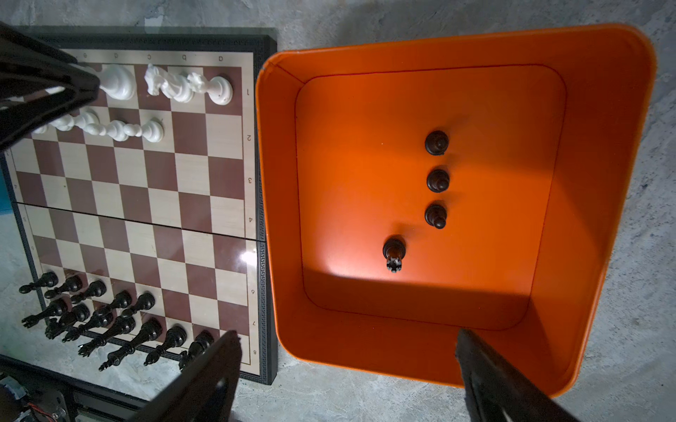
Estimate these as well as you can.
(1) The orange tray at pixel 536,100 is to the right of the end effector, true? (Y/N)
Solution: Y
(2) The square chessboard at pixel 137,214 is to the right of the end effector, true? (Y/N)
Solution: N
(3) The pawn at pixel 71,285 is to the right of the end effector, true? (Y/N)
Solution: N
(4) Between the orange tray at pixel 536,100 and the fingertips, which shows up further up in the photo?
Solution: In the photo, the orange tray at pixel 536,100 appears further up.
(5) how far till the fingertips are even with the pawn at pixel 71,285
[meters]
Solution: 0.128 m in the pointing direction.
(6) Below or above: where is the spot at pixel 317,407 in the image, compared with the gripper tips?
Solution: The spot at pixel 317,407 appears below the gripper tips in the image.
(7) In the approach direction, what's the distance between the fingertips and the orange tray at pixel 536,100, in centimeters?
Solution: 10.3 cm more.
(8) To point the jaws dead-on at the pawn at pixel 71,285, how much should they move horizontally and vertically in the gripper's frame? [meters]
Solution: Move the gripper 0.284 m to the left and 0.090 m down.
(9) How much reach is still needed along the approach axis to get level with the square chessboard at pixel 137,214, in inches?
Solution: Approx. 5.2 in.
